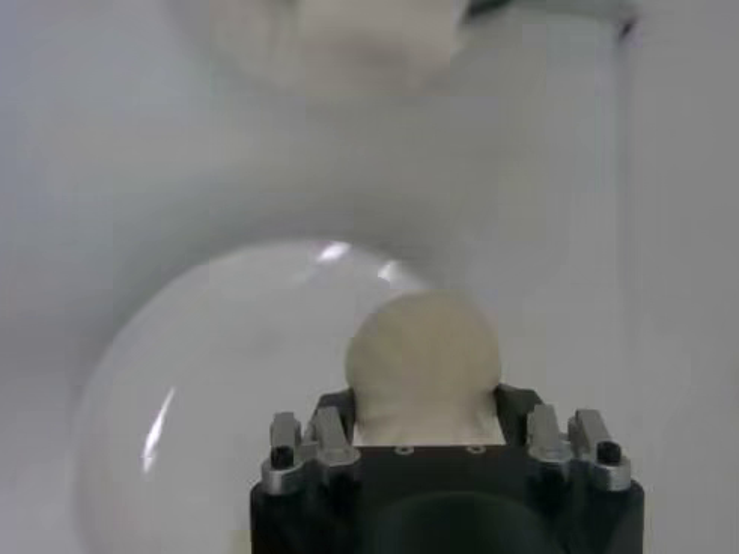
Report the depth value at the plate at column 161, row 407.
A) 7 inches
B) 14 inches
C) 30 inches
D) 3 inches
B)
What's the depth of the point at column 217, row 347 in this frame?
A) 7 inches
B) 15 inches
B)
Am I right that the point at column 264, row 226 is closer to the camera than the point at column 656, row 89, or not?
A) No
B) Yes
B)
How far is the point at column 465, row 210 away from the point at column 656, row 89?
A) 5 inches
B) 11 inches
B)
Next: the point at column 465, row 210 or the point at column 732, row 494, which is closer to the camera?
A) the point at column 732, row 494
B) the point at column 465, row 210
B)
